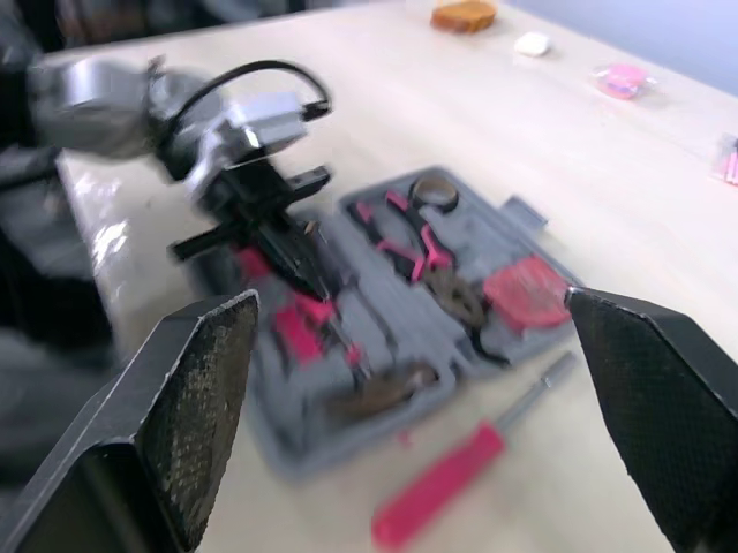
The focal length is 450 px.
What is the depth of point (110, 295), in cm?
33.8
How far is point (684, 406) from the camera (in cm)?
6.4
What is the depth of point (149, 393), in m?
0.060
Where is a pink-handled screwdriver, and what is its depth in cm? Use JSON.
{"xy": [411, 509], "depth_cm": 22.8}
